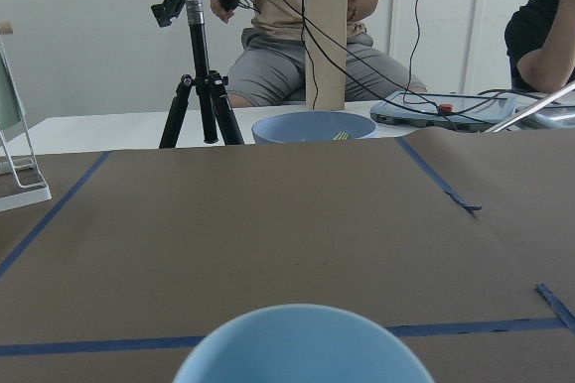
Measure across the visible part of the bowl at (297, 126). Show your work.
Actual span ~ 19.6 cm
Opposite edges: (252, 129), (374, 122)
Span in pixels = sqrt((374 - 252)**2 + (129 - 122)**2) = 122 px
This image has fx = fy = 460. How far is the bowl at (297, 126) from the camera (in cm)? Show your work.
Depth = focal length * actual span / span in pixels = 460 * 19.6 / 122 = 73.9 cm
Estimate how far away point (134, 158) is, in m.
0.612
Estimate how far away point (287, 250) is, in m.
0.384
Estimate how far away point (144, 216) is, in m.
0.452
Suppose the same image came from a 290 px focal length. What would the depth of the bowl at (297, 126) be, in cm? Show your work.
Depth = focal length * actual span / span in pixels = 290 * 19.6 / 122 = 46.6 cm
